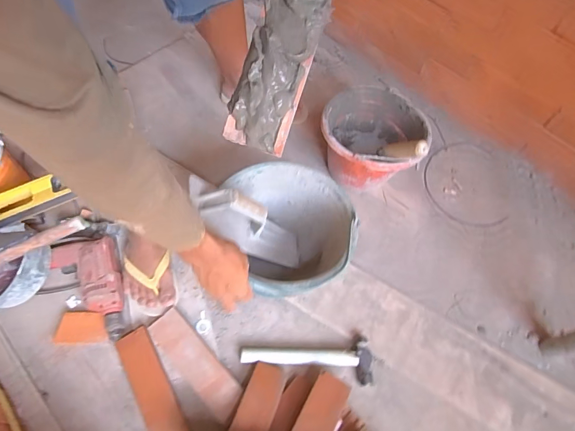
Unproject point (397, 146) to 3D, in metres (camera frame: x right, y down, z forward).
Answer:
(0.226, -0.142, 0.763)

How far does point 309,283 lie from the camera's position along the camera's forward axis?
582mm

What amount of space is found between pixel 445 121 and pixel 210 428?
933 millimetres

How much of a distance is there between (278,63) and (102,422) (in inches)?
26.53

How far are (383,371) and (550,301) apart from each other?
424 millimetres

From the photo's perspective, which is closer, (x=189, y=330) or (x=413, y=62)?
(x=189, y=330)

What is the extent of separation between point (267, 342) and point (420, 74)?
2.733 feet

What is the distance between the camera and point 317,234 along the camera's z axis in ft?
2.587

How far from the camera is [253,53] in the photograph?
0.326m

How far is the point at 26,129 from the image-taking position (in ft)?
0.836

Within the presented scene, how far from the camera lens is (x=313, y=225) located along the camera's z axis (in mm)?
798

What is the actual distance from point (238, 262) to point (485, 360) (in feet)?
1.825

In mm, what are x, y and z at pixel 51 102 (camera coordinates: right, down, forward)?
(-156, -75, 237)

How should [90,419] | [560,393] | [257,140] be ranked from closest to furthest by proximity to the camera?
[257,140] < [90,419] < [560,393]

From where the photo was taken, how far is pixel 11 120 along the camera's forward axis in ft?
0.821

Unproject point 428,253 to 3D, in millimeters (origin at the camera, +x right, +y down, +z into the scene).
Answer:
(324, 87, 854)

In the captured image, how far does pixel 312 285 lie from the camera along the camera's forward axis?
0.580 metres

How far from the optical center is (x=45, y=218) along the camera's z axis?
0.804m

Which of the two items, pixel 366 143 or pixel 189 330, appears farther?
pixel 366 143

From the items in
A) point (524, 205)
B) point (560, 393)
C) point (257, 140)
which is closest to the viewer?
point (257, 140)

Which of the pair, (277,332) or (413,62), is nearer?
(277,332)

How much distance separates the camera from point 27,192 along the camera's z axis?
701 millimetres

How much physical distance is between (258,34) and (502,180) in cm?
88.4
